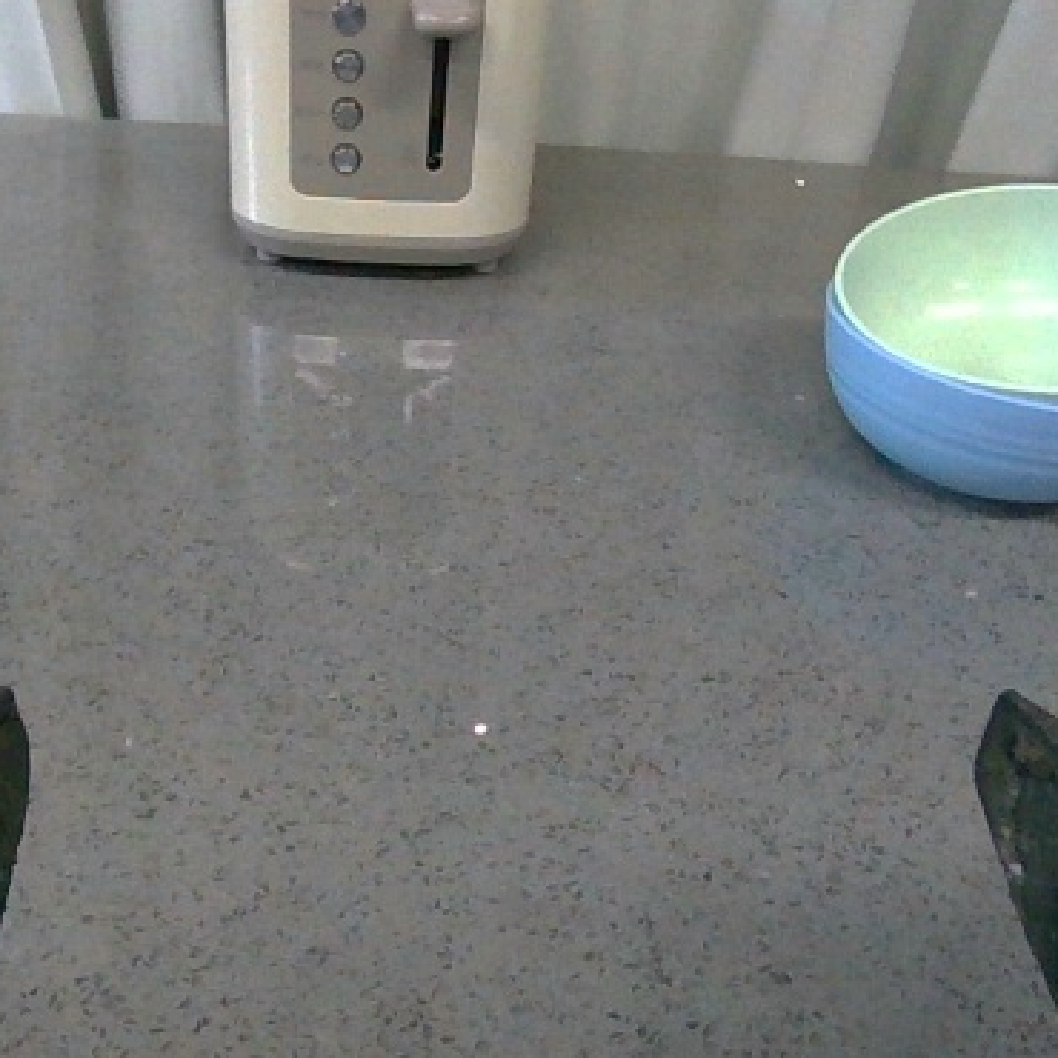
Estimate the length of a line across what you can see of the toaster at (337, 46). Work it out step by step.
True size ~ 14.2 cm
Edge pixels: (227, 42), (541, 54)
Size in pixels = sqrt((541 - 227)**2 + (54 - 42)**2) = 314 px
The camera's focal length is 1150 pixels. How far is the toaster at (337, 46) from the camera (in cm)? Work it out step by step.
Distance = focal length * true size / size in pixels = 1150 * 14.2 / 314 = 52.0 cm
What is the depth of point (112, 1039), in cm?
23.0
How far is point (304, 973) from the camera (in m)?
0.245
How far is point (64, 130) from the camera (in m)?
0.763
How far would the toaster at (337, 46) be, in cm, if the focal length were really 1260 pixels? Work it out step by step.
Distance = focal length * true size / size in pixels = 1260 * 14.2 / 314 = 57.0 cm
